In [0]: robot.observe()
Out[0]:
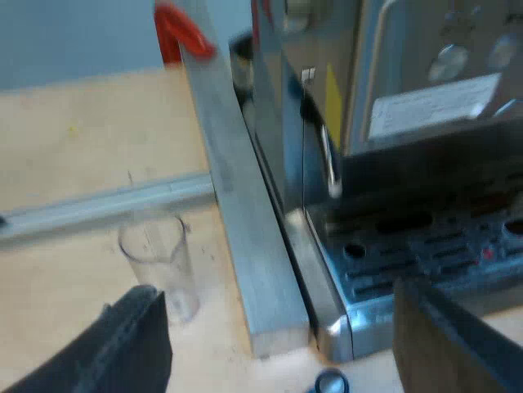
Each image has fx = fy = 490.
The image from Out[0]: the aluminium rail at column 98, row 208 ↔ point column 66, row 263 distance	6 centimeters
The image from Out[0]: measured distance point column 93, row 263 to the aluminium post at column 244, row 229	17 centimeters
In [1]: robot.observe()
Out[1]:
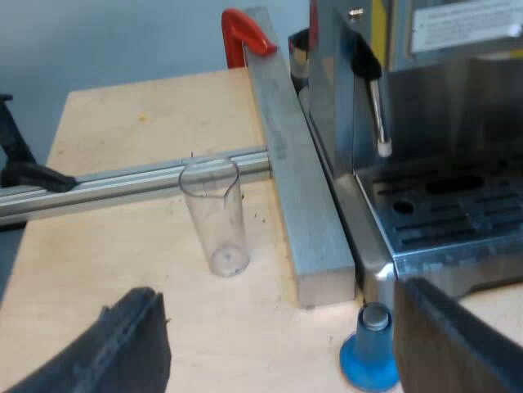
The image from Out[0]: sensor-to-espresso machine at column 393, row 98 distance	25 centimeters
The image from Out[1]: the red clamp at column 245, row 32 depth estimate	73 centimeters
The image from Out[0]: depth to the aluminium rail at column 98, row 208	53 centimeters
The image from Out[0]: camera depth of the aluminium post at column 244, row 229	47 centimeters
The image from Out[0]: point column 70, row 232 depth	53 centimeters
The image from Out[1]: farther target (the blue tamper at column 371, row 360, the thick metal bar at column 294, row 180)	the thick metal bar
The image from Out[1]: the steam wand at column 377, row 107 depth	44 centimeters
